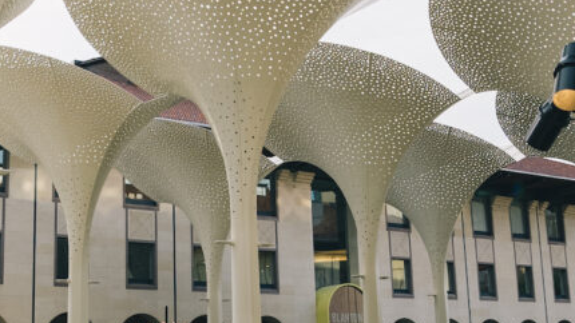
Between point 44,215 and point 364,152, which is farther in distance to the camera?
point 44,215

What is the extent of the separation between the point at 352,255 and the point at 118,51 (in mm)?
20417

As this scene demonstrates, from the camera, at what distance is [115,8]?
1540 centimetres

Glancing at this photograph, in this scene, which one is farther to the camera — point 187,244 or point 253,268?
point 187,244

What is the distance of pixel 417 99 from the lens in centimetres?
2002

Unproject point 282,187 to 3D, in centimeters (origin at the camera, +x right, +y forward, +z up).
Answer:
(-20, 3343, -94)

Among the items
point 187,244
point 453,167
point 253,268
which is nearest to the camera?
point 253,268

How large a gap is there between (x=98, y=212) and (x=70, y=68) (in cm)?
1059

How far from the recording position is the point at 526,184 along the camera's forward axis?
4030cm

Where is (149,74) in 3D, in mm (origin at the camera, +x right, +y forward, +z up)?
(-2560, 16642, 1618)

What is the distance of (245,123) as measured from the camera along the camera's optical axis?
14483 mm

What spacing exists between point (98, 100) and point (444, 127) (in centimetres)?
1021

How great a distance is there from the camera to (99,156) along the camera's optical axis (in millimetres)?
19321

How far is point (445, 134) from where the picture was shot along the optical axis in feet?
81.7

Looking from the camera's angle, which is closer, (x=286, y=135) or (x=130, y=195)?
(x=286, y=135)

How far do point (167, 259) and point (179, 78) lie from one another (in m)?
15.4

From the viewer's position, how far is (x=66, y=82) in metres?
18.6

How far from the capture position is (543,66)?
679 inches

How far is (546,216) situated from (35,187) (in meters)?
24.7

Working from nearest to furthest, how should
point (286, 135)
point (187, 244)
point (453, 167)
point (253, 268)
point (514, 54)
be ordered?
point (253, 268) → point (514, 54) → point (286, 135) → point (453, 167) → point (187, 244)

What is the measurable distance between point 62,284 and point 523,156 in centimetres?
1683

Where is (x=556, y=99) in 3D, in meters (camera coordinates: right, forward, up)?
(1.46, 5.13, 0.34)

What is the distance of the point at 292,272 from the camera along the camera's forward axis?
32872 millimetres
